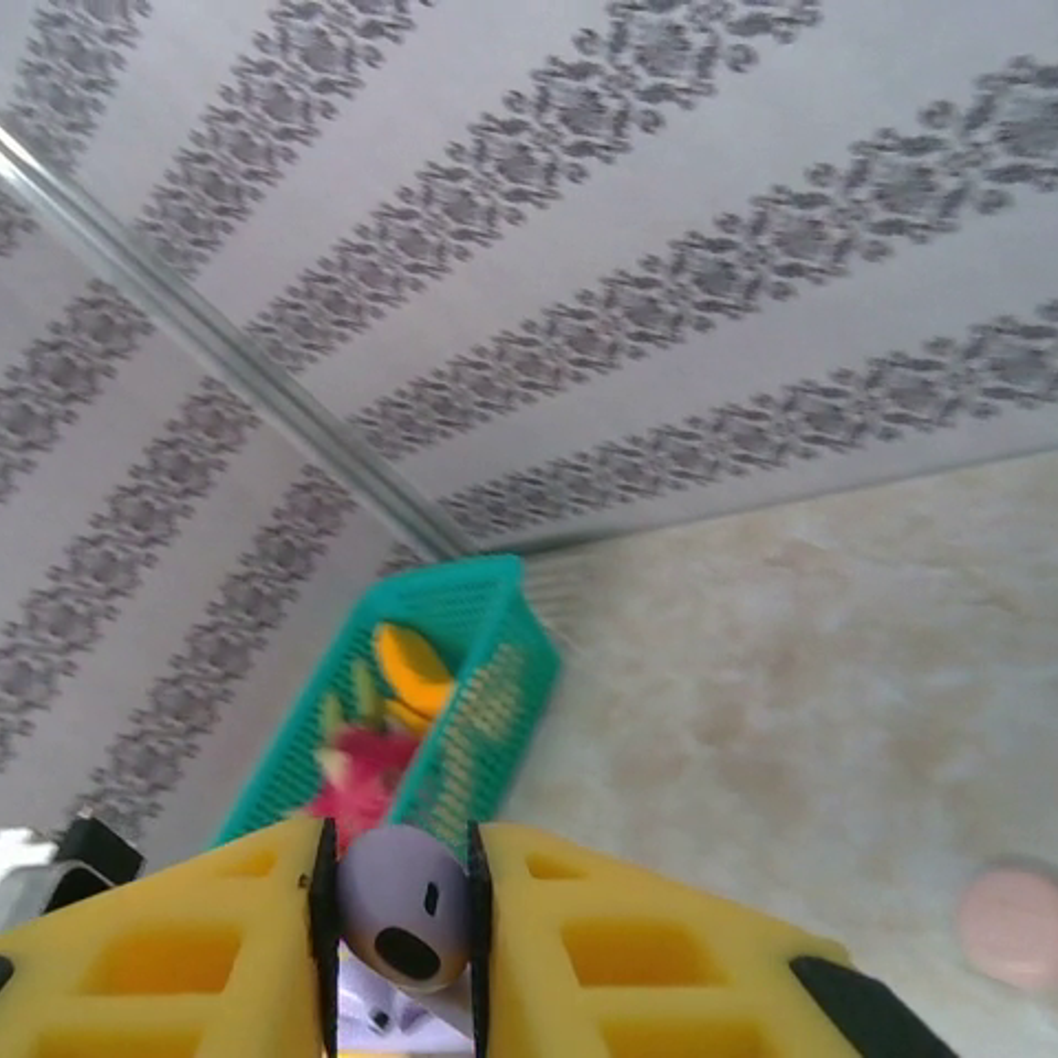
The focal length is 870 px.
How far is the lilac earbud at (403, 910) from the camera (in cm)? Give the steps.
Real span ≈ 1.6 cm
Endpoints: (403, 825), (403, 986)
Span in the image = 986 − 825 = 161 px
Distance from the camera = focal length × real span / span in the image = 870 × 1.6 / 161 = 8.6 cm
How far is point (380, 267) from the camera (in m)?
0.694
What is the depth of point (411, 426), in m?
0.854
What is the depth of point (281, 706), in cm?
85.7
